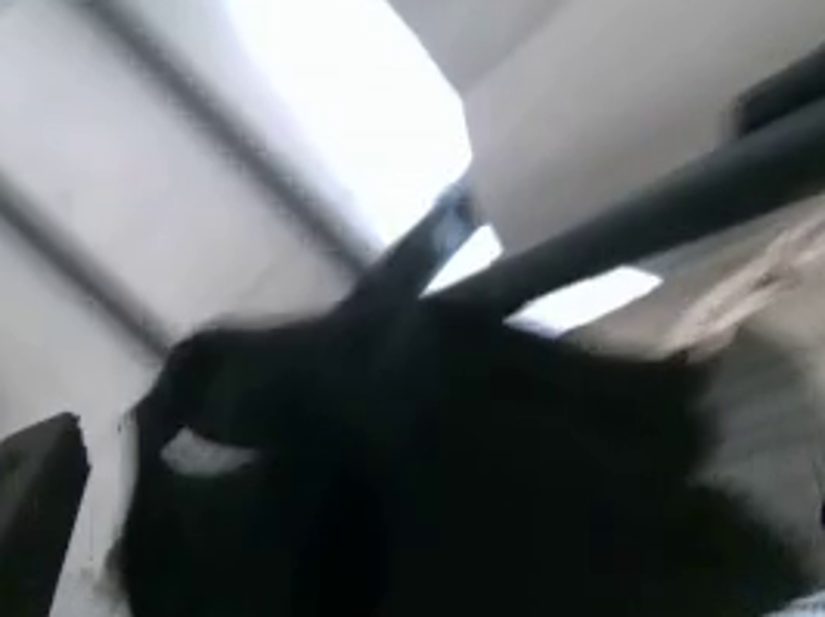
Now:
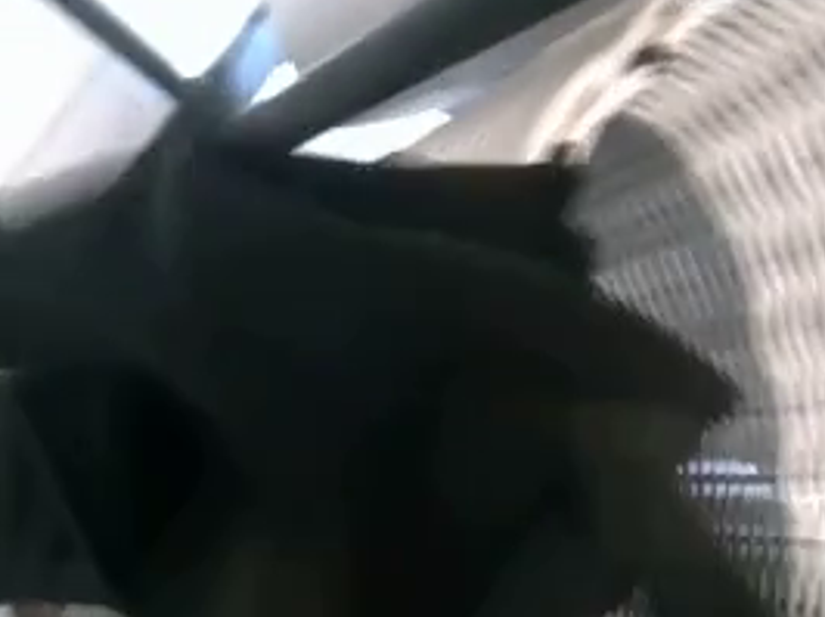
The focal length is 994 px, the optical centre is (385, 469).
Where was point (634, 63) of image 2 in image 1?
[761, 283]
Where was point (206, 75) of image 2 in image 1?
[390, 264]
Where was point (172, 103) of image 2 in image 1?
[354, 281]
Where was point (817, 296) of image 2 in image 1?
out of view
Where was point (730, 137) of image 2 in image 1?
out of view
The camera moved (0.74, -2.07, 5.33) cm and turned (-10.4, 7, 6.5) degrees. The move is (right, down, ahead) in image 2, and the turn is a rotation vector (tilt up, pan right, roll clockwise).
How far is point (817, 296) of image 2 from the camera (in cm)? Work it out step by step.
Same point in image 1: out of view, so can't triangulate
Estimated depth ≈ 41.8 cm
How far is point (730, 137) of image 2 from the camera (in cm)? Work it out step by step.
Same point in image 1: out of view, so can't triangulate
Estimated depth ≈ 40.4 cm
